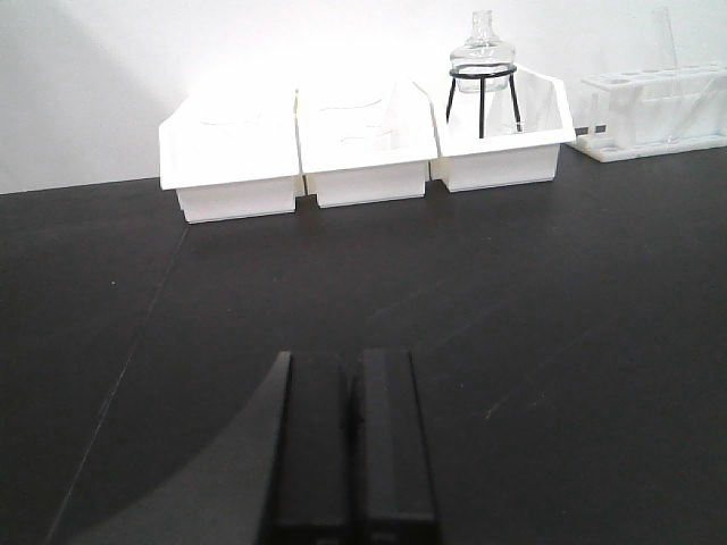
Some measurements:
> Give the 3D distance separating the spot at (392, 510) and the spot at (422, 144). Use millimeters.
Looks like 578 mm.
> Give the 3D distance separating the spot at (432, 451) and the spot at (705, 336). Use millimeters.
Looks like 215 mm.
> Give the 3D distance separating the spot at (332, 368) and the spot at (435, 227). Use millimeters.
Looks like 486 mm.
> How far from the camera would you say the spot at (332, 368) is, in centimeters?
The depth is 10.4 cm.
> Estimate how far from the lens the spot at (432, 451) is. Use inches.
Close to 11.9 in.
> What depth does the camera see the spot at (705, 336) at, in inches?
14.9 in.
